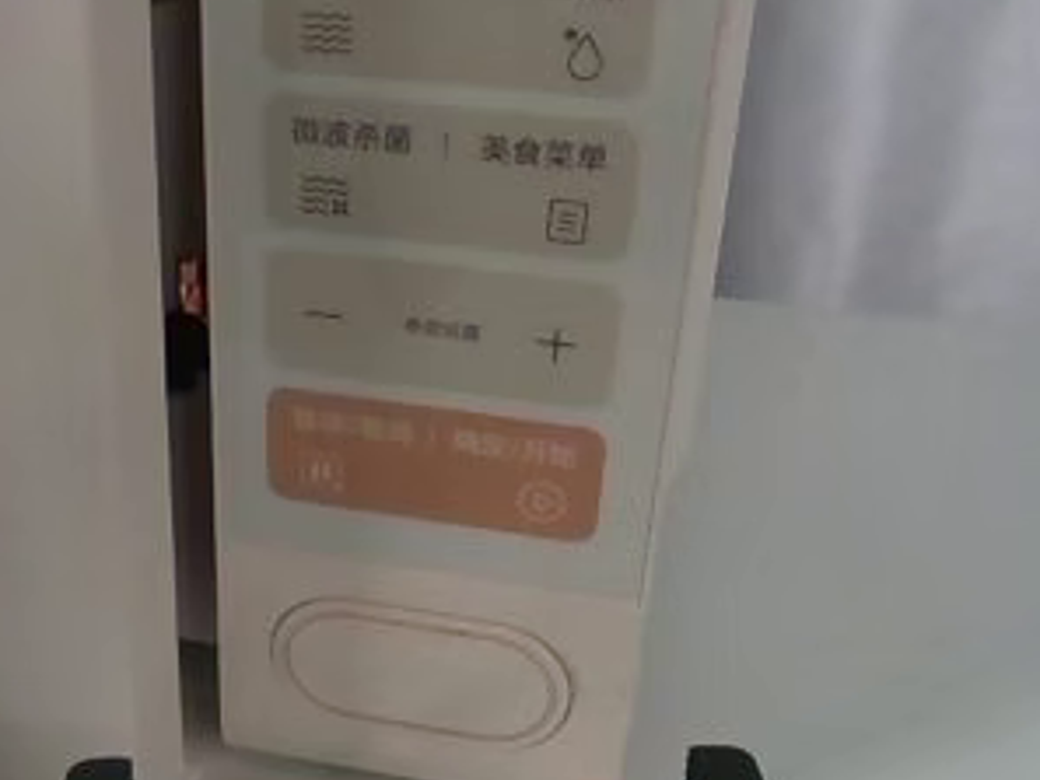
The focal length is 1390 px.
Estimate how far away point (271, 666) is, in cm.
27.0
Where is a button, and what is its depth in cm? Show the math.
Pixel: (425, 669)
Opposite edges: (273, 648), (570, 695)
Size in the image = √((570 − 273)² + (695 − 648)²) = 301 px
Real size ≈ 5.7 cm
Depth = focal length × real size / size in the image = 1390 × 5.7 / 301 = 26.3 cm
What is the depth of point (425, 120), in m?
0.213
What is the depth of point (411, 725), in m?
0.268
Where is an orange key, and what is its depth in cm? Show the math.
Pixel: (432, 477)
Opposite edges: (266, 438), (602, 488)
Size in the image = √((602 − 266)² + (488 − 438)²) = 340 px
Real size ≈ 5.9 cm
Depth = focal length × real size / size in the image = 1390 × 5.9 / 340 = 24.1 cm
